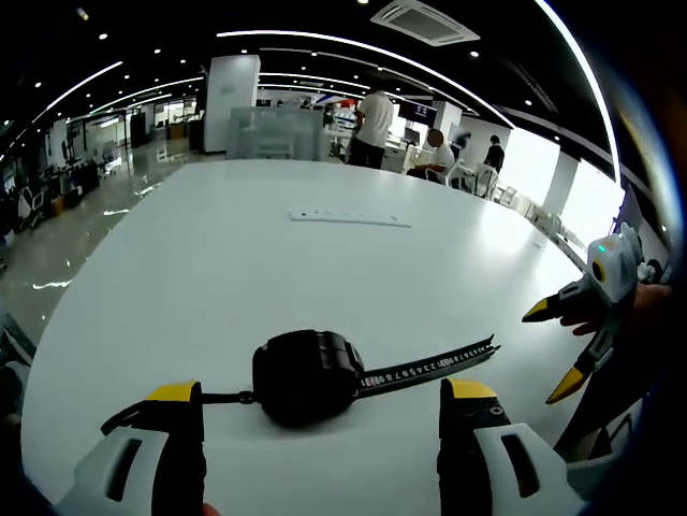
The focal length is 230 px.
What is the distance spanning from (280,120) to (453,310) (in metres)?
1.080

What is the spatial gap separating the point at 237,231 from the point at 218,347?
23.9 centimetres

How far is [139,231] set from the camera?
341mm

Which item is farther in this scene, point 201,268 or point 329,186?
point 329,186

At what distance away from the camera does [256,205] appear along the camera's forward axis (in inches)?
19.07

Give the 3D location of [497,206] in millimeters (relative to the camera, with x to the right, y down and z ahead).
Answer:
(1057, -412, 1136)

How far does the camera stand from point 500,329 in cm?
30.0

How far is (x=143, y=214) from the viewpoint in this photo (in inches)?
15.44

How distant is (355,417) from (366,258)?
26.2 cm

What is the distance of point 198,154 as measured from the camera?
3.840 meters

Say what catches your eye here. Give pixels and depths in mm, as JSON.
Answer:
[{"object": "case", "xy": [307, 375], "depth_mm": 141}]

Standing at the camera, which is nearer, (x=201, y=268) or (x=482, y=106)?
(x=201, y=268)

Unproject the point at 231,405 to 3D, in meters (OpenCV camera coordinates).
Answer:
(-0.092, 0.123, 0.169)

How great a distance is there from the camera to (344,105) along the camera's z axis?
506.3 cm

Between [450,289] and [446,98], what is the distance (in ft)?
22.294

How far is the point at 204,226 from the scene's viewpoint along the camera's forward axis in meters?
0.387

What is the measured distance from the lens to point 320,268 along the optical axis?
0.346 m

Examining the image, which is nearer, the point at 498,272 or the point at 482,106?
the point at 498,272
